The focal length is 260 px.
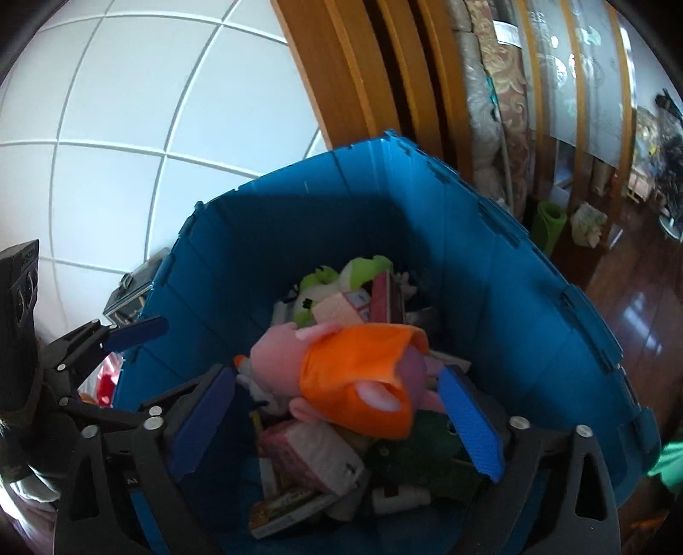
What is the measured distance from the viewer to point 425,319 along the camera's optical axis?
0.355 m

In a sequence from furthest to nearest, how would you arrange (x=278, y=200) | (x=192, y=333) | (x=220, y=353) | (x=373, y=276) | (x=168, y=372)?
(x=278, y=200) > (x=373, y=276) > (x=220, y=353) > (x=192, y=333) > (x=168, y=372)

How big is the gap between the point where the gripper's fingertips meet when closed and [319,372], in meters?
0.084

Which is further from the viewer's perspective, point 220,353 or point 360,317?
point 220,353

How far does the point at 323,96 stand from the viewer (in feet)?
1.751

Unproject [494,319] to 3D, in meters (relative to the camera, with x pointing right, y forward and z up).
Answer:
(0.153, 0.221, -0.027)

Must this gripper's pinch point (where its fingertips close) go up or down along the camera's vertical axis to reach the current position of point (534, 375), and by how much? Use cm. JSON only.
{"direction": "down", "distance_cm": 3.2}

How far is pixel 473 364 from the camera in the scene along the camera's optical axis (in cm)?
28.6

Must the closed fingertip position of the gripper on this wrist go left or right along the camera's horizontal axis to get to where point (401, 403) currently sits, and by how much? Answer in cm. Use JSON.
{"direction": "right", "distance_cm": 4.6}

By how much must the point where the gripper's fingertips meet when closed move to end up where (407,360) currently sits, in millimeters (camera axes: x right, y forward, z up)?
(49, 49, -13)

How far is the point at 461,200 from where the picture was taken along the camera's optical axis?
236 mm

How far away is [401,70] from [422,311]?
2.155 feet

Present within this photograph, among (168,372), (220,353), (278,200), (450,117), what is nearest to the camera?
(168,372)

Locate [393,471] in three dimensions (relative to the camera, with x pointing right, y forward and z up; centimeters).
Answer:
(7.2, 26.9, -22.6)

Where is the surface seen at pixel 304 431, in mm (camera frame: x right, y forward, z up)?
(-30, 224, -132)

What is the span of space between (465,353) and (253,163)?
28.21 inches

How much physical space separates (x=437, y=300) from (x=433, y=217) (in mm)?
133

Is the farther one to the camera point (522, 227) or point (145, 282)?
point (145, 282)

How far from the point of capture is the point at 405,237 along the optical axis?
48.2cm

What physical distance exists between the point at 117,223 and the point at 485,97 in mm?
1271

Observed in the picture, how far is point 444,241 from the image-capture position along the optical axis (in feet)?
1.011

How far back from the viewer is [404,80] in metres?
0.540

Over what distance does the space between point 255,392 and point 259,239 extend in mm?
323

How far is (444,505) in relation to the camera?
234 millimetres

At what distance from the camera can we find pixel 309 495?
236mm

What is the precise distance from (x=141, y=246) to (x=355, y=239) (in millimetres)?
686

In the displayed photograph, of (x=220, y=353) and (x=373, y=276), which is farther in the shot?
(x=373, y=276)
